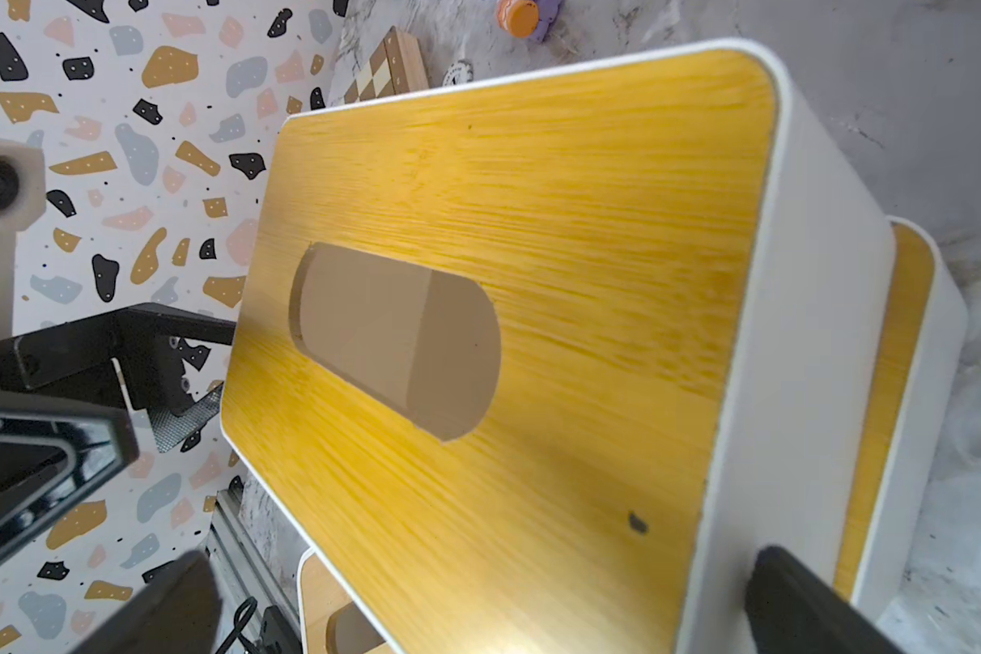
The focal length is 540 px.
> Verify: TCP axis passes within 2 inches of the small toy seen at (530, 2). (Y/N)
N
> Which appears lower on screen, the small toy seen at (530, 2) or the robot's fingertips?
the robot's fingertips
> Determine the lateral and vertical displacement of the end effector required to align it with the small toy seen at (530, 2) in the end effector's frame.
right 1.1 inches; up 2.9 inches
